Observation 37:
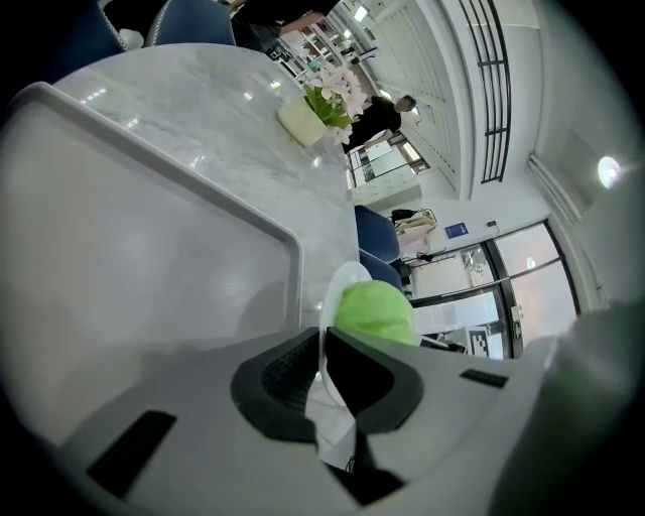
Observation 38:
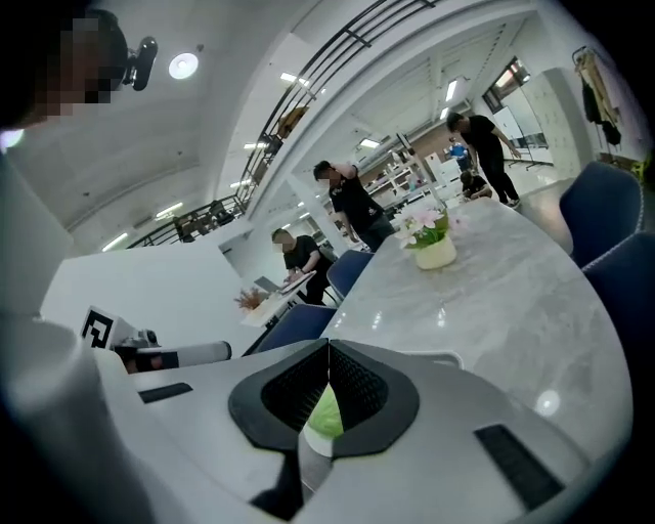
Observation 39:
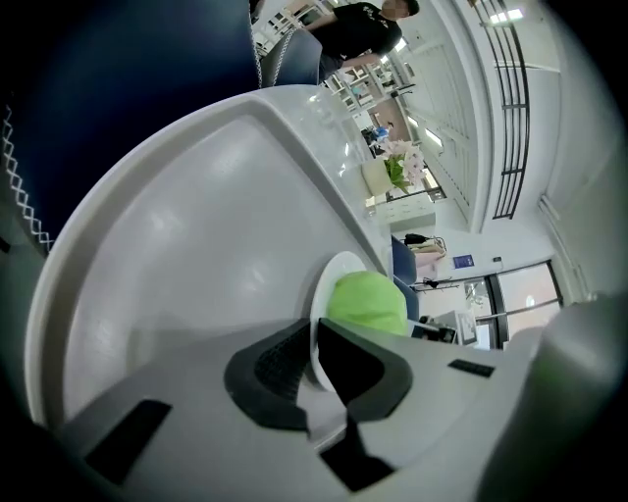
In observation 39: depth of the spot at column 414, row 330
about 17 cm
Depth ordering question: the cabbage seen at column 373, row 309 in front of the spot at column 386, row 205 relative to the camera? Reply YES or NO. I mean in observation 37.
YES
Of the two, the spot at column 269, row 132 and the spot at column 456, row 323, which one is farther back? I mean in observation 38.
the spot at column 269, row 132
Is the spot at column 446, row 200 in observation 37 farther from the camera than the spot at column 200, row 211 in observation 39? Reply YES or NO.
YES
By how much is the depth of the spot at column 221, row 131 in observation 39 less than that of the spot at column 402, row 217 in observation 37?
289 cm
